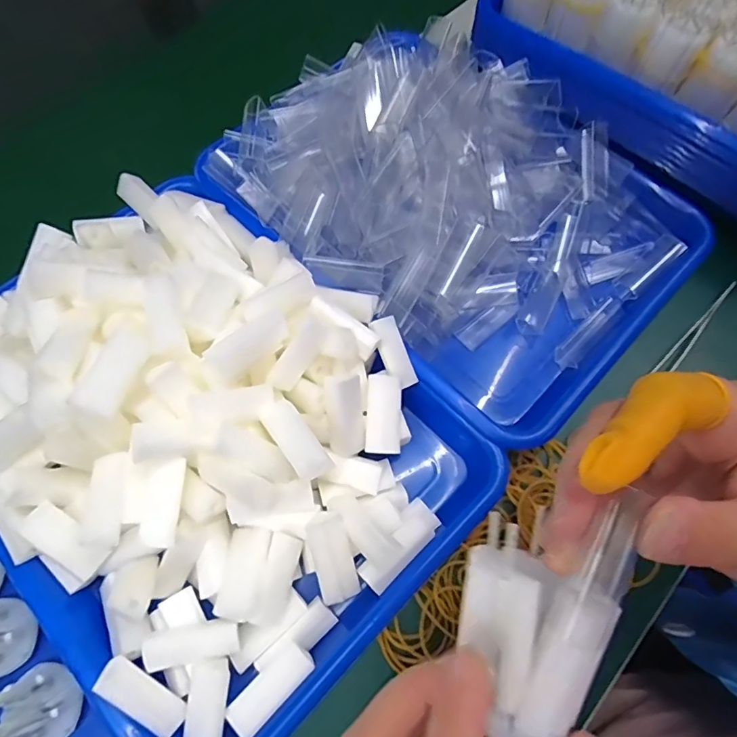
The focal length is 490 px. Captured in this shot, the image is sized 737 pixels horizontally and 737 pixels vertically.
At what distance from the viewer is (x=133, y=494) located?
253 mm

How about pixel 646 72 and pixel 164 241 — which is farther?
pixel 646 72

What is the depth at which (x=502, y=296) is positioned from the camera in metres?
0.332

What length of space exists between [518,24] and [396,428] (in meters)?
0.352

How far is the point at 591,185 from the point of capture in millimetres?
376

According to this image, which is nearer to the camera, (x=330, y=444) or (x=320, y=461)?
(x=320, y=461)

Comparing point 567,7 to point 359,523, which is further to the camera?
point 567,7

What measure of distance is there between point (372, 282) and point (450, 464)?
0.434ft

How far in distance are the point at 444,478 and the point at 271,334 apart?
139 mm

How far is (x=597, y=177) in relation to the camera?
0.375 metres

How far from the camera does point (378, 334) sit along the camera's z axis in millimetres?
294

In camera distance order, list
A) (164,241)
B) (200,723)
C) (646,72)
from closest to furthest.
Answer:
(200,723), (164,241), (646,72)

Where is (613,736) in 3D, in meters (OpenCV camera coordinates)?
(0.163, 0.245, 0.323)

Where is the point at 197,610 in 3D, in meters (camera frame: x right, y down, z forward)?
(-0.092, 0.131, 0.262)

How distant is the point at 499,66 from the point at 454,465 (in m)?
0.321

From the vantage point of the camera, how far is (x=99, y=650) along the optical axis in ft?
0.835

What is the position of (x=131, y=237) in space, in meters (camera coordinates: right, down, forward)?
(-0.158, -0.088, 0.324)

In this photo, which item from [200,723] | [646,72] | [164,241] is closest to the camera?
[200,723]

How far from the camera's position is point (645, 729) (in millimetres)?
310

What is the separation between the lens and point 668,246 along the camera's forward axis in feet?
1.200

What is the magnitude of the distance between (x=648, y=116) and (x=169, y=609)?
1.527ft

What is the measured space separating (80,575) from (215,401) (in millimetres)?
117

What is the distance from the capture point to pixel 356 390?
0.897 ft
